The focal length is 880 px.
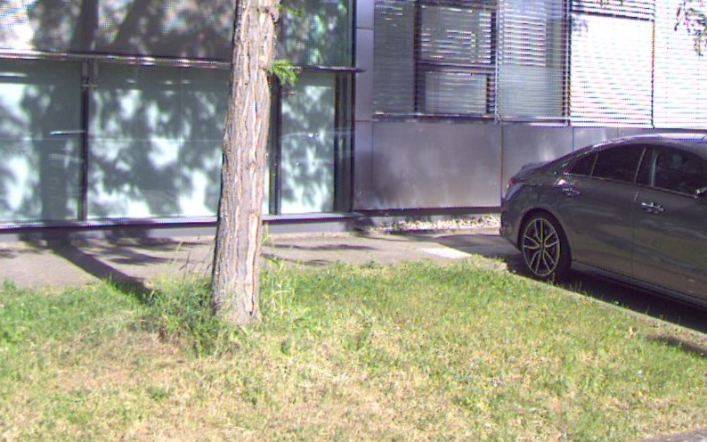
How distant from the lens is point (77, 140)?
30.1 feet

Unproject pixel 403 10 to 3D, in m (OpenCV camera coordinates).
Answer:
(0.67, -2.73, 11.68)

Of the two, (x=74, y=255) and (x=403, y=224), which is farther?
(x=403, y=224)

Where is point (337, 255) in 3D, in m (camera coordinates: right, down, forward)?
(-0.16, 0.29, 8.16)

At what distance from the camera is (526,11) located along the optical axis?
41.8 ft

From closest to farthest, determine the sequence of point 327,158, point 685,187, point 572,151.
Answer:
point 685,187 < point 572,151 < point 327,158

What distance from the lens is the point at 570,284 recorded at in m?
7.97

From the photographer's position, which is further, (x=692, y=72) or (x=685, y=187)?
(x=692, y=72)

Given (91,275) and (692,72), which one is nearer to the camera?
(91,275)

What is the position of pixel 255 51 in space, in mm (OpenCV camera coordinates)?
(-574, -957, 5080)

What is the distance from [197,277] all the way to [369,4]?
6034mm

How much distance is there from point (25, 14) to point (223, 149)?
4.41 m

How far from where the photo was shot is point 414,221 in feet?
35.7

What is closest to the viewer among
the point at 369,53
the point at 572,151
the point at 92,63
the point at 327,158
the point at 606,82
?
the point at 572,151

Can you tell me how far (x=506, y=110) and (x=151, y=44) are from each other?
213 inches

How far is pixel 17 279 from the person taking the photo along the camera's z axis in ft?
22.5

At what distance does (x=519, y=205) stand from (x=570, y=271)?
781 mm

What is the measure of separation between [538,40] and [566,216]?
551 centimetres

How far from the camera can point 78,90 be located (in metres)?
9.10

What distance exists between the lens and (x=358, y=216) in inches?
445

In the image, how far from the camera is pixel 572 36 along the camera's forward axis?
12.6 m

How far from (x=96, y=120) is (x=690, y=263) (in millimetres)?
5971

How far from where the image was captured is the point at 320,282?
23.7 ft
